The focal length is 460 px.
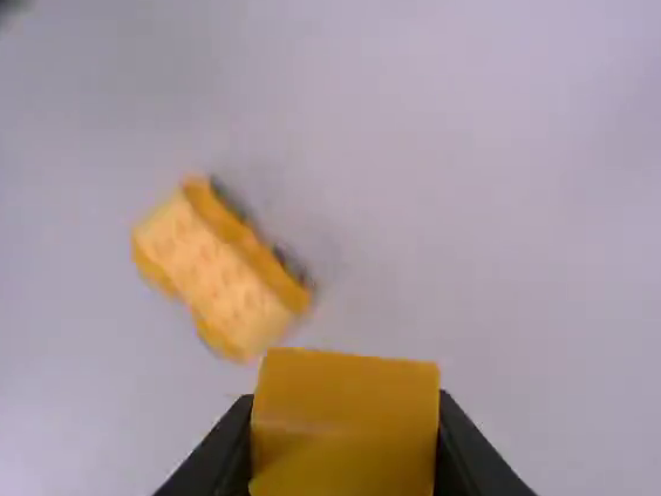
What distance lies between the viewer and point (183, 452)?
27.0cm

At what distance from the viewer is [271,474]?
77 mm

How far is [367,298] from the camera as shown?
26.4cm

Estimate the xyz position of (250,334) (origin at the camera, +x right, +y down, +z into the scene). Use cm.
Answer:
(-4.0, 4.3, 22.9)

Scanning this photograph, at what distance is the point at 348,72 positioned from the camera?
10.37 inches

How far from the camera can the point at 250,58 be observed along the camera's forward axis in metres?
0.266

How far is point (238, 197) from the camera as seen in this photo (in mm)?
267

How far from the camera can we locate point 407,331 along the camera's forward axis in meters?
0.264

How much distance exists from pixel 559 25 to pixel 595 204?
4.14 inches

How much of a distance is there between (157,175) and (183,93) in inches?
1.96

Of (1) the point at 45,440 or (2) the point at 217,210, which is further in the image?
(1) the point at 45,440

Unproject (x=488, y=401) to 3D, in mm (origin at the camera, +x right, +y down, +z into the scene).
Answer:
(91, 89, 262)

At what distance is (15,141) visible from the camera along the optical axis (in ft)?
0.893

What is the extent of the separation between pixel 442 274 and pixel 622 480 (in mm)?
160

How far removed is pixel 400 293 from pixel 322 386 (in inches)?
7.44

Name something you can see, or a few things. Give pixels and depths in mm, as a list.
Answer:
- yellow block (345,437): 75 mm

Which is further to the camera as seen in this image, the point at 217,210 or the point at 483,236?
the point at 483,236
